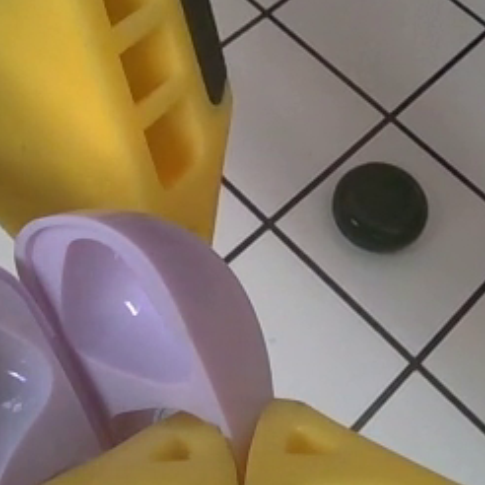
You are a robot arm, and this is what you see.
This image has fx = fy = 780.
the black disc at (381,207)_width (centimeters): 5.0
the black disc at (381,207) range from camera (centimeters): 39.6
